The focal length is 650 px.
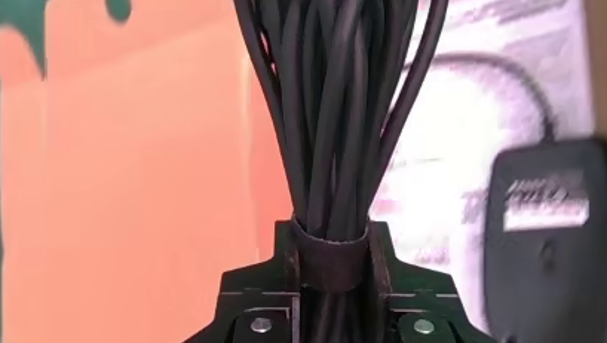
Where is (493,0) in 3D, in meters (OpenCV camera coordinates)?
(0.083, -0.074, 0.289)

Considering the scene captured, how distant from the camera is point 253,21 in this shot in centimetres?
14.9

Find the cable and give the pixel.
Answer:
(334, 61)

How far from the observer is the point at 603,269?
247 mm

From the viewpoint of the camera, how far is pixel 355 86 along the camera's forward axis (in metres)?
0.14

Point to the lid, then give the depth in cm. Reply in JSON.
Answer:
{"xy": [110, 195], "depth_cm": 42.8}

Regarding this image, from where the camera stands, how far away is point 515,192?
0.895 ft

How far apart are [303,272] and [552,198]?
0.15m

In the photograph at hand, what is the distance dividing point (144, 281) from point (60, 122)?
0.455ft

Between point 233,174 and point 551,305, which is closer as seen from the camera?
point 551,305

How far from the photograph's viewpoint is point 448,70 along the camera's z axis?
0.30 metres

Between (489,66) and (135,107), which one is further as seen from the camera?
(135,107)

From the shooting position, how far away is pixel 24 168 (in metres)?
0.48

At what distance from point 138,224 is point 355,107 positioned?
0.30 metres

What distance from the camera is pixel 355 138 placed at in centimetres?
14.0

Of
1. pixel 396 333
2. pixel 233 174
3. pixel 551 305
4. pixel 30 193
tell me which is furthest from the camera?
pixel 30 193

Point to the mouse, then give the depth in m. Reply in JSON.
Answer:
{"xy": [557, 269], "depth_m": 0.259}

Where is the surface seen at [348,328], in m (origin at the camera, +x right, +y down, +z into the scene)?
(0.011, 0.038, 0.154)

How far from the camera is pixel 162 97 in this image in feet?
1.33

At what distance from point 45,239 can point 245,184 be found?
0.630ft
